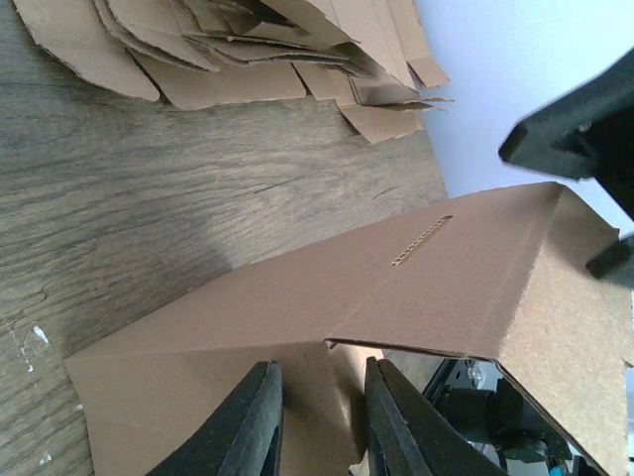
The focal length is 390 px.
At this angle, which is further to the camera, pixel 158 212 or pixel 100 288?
pixel 158 212

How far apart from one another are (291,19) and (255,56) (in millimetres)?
47

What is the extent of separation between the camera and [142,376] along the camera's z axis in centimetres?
15.0

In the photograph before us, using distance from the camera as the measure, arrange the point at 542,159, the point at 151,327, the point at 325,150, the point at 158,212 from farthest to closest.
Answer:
the point at 325,150 > the point at 158,212 > the point at 151,327 > the point at 542,159

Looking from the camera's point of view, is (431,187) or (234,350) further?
(431,187)

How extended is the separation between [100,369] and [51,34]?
0.207 m

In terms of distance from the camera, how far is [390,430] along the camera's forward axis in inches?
2.57

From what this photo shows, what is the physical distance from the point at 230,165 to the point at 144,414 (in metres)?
0.220

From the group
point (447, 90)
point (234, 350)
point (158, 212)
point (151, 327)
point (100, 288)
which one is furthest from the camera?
point (447, 90)

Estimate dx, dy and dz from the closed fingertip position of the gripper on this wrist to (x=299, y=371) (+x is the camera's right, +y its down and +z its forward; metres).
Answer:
(-0.006, -0.004, -0.002)

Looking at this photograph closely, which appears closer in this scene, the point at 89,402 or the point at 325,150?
the point at 89,402

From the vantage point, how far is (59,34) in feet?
0.795

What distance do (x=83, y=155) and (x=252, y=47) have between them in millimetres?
169

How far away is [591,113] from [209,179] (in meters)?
0.260

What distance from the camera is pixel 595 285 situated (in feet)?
0.333

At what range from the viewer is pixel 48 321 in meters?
0.213

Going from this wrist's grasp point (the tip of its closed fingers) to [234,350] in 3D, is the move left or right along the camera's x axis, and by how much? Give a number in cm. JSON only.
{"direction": "left", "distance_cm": 2.5}

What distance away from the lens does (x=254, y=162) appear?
1.156ft

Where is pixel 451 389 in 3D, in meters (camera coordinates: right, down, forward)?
(0.172, 0.195, 0.511)

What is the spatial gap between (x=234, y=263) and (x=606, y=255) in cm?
25.9

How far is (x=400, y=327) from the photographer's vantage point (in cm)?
8.4

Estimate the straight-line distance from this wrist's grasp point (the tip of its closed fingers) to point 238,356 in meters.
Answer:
0.027

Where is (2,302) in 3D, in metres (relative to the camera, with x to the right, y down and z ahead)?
(-0.166, 0.032, 0.200)

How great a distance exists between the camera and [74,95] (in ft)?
0.811

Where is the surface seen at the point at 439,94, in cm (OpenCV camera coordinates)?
(21.1, -26.1, 68.9)

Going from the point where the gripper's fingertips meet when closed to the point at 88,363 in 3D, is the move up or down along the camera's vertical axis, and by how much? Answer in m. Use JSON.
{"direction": "down", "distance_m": 0.025}

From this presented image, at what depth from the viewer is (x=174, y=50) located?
277 mm
